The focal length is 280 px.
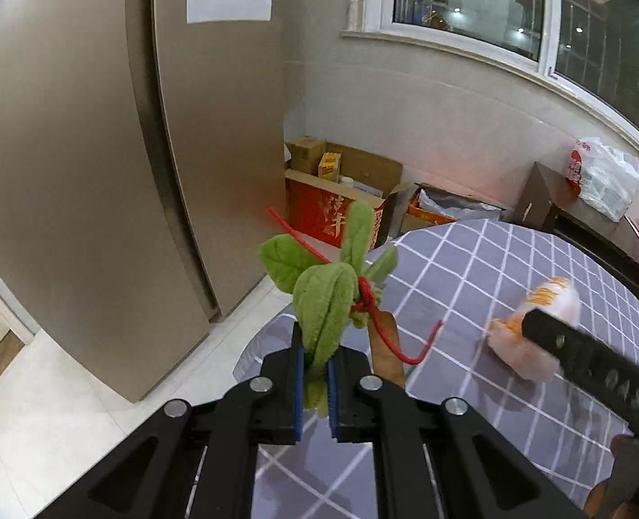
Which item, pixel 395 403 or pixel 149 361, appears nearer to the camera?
pixel 395 403

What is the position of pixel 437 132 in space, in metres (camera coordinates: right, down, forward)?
(0.463, -0.497, 0.927)

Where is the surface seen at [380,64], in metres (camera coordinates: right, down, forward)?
(0.243, -0.763, 0.865)

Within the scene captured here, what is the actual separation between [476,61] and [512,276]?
3.045 feet

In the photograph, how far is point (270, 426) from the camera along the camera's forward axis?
63 millimetres

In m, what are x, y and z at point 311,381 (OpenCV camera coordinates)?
(-0.003, 0.045, 0.096)

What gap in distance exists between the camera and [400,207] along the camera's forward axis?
43.25 inches

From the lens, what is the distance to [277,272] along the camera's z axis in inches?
5.78

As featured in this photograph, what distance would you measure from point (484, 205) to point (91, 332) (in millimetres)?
1204

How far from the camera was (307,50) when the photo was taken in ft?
3.140

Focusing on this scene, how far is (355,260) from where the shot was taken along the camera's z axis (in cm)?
13.9

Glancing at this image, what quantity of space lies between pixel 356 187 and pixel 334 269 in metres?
1.166

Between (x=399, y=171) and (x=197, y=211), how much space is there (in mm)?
827

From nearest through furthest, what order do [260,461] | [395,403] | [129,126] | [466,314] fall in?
1. [395,403]
2. [260,461]
3. [466,314]
4. [129,126]

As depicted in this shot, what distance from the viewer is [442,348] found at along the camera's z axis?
0.162 m

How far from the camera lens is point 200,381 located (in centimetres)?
78.4

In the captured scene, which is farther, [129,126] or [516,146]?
[516,146]

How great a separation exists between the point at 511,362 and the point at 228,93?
738 mm

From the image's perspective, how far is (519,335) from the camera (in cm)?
13.4

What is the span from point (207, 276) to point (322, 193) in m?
0.581

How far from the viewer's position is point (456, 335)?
6.66 inches

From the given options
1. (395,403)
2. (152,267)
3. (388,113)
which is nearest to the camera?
(395,403)

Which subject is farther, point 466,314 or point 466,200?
point 466,200
